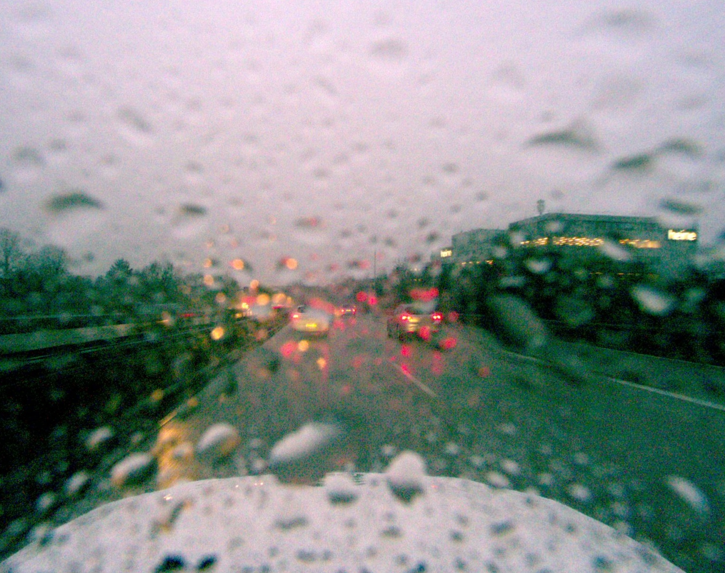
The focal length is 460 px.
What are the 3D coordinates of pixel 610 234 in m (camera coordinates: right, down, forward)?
(13.37, -2.73, 26.32)

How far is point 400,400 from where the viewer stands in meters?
7.18

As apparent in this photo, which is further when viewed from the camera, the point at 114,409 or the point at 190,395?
the point at 190,395

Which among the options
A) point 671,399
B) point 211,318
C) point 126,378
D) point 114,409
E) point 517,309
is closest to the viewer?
point 114,409

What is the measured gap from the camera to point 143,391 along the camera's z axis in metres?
7.34

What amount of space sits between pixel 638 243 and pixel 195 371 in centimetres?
2585

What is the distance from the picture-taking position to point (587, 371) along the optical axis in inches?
397

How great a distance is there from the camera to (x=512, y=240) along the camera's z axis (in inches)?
1178

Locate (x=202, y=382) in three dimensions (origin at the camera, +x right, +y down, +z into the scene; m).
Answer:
(-3.13, 1.85, 8.59)

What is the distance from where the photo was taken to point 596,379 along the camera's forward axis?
30.4ft

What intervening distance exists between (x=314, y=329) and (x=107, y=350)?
1220 centimetres

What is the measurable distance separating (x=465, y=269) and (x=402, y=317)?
26.6 meters

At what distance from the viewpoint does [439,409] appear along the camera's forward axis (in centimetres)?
652

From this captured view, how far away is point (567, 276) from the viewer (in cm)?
2856

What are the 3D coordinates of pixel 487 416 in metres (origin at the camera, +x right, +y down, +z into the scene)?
(1.63, 1.70, 6.16)

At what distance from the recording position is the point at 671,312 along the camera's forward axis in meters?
20.1

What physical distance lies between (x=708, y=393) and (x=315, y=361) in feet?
46.3

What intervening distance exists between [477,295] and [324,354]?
19.9 meters

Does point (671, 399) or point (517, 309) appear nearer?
point (671, 399)

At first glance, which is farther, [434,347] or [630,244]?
[630,244]

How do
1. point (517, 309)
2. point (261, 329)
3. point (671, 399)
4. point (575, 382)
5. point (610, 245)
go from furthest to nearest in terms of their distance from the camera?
point (517, 309) > point (610, 245) > point (261, 329) > point (575, 382) > point (671, 399)

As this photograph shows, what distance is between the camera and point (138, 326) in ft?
29.7

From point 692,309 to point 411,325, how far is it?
9535mm
